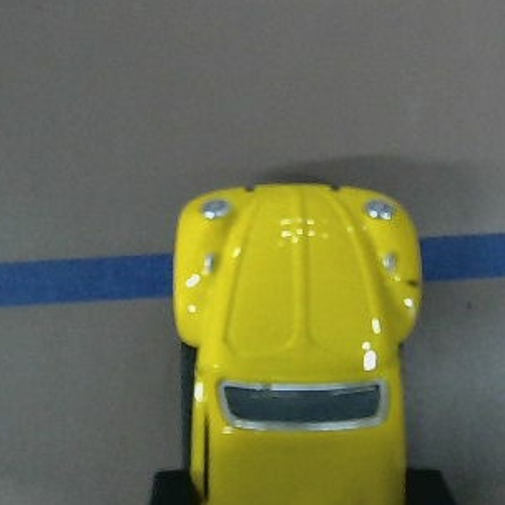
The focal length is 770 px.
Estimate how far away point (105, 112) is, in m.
0.179
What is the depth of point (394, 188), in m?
0.179
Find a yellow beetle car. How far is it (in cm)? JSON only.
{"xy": [298, 278], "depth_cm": 14.2}
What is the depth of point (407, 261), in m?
0.147
